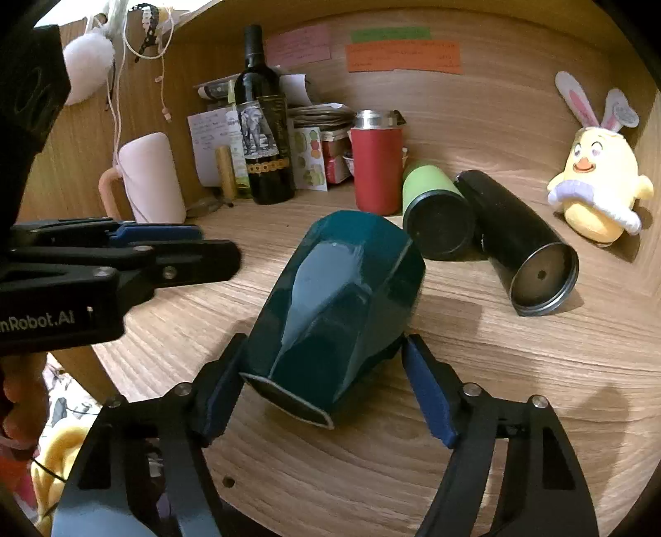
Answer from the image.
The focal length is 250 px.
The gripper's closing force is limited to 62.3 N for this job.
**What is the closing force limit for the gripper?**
The closing force limit is 62.3 N.

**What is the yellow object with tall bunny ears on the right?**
It is a small toy or figurine with a smiling face and an orange beak-like nose.

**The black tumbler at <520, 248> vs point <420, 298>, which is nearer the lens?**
The black tumbler at <520, 248>.

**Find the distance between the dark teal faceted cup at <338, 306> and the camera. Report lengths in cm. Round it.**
9 centimetres.

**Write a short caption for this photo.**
A black gripper reaches toward a faceted object on a cluttered wooden shelf.

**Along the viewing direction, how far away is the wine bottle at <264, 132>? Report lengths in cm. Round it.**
31 centimetres.

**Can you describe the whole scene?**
A black gripper is open around a shiny dark teal vessel lying on its side on a wooden surface. Behind it are a dark bottle, a red flask, green and black containers lying down, a pale pink mug and a yellow toy. Coloured paper notes are stuck to the wooden back wall, and part of another black gripper and a hand show at the left.

